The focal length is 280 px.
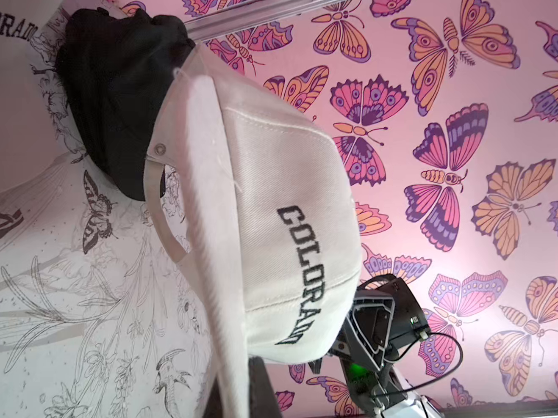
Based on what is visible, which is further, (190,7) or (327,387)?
(327,387)

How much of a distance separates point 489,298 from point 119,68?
2.921 ft

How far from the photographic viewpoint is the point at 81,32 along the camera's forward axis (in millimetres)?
283

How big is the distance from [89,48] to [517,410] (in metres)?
1.119

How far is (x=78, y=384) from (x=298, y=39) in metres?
0.702

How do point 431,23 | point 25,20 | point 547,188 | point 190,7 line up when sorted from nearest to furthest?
point 25,20 → point 190,7 → point 431,23 → point 547,188

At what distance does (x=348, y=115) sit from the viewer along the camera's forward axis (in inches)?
27.17

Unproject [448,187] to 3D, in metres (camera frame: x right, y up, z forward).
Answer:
(0.385, 0.047, 0.717)

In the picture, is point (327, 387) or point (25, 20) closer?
point (25, 20)

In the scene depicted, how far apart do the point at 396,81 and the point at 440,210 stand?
0.299m

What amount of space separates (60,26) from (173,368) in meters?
0.459

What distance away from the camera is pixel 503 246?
0.738 meters

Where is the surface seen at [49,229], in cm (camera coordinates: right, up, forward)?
(-21.4, -1.8, 24.1)

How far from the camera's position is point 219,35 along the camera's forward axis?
65.0 centimetres

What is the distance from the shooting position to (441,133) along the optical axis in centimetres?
69.7

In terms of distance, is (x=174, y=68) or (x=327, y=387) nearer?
(x=174, y=68)

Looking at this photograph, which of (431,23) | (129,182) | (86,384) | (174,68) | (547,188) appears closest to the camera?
(86,384)

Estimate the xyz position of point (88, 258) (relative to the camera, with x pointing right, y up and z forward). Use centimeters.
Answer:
(-20.8, -5.1, 28.6)

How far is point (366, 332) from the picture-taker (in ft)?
0.901

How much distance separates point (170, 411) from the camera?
40.1cm

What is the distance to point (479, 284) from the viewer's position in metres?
0.752

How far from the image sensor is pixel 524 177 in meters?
0.713

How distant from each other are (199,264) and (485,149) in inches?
31.52
